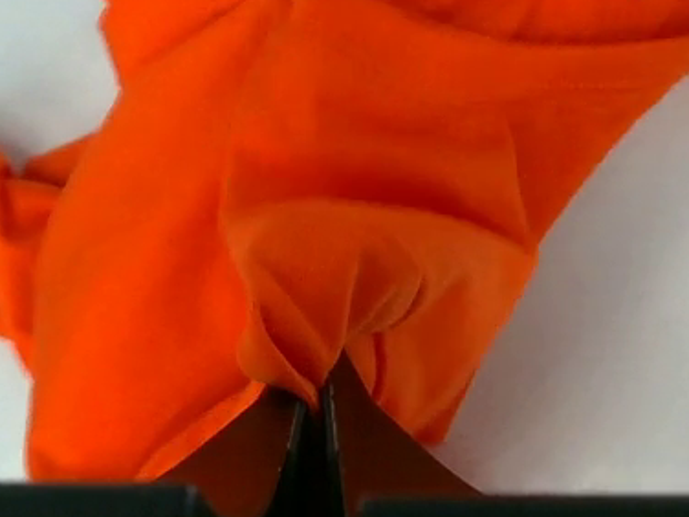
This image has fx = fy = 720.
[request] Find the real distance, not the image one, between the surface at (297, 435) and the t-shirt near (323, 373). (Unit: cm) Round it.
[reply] I'd say 3 centimeters.
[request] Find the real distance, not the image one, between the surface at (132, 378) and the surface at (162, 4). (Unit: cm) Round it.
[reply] I'd say 11 centimeters.
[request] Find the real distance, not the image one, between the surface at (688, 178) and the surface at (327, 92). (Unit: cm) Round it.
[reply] I'd say 13 centimeters.
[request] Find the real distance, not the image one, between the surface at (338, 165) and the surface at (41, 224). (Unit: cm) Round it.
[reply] I'd say 12 centimeters.
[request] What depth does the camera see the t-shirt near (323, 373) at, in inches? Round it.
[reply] 5 inches from the camera.
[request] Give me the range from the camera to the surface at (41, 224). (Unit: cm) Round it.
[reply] About 25 centimeters.
